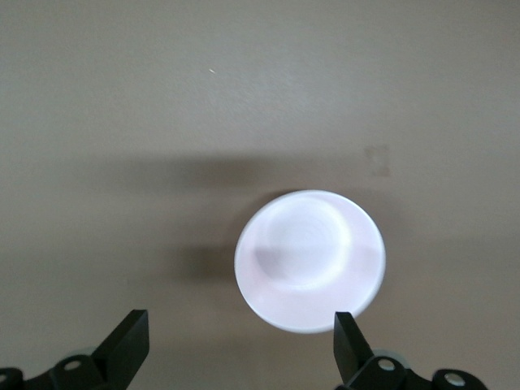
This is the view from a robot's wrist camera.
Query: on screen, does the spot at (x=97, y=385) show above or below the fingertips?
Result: below
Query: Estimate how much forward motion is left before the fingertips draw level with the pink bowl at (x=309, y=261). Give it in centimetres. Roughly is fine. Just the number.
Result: 13
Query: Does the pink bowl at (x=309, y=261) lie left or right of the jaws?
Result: right
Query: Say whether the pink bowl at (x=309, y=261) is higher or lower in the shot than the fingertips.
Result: higher
